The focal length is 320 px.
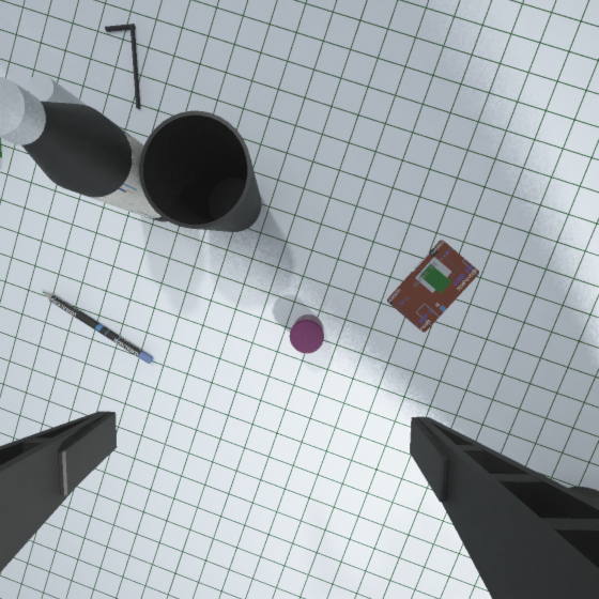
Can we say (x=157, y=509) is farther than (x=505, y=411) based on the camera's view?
Yes

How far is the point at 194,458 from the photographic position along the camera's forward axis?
37.0 centimetres

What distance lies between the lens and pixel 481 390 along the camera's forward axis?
344 mm

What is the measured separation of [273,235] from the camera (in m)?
0.347

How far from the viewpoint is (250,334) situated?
356mm

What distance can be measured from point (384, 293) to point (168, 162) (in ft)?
0.787

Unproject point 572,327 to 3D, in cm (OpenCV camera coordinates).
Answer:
(28.4, 2.9, 33.4)

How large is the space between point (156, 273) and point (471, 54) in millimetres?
398

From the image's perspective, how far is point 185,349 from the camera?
0.362 m

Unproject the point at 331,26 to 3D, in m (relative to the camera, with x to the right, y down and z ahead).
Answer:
(0.032, -0.280, 0.329)

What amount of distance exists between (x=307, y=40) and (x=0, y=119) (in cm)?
28.9

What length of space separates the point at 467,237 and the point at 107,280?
15.58 inches

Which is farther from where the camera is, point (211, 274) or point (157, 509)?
point (157, 509)

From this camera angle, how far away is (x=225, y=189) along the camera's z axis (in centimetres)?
34.3

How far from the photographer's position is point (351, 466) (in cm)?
35.9

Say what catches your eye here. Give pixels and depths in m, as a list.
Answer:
- cylinder (307,334): 0.305 m
- pen (100,327): 0.358 m
- cup (200,173): 0.311 m
- hex key (134,54): 0.339 m
- bottle (76,148): 0.203 m
- card (432,286): 0.339 m

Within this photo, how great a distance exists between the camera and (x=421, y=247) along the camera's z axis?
0.338 m

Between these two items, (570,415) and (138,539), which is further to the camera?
(138,539)
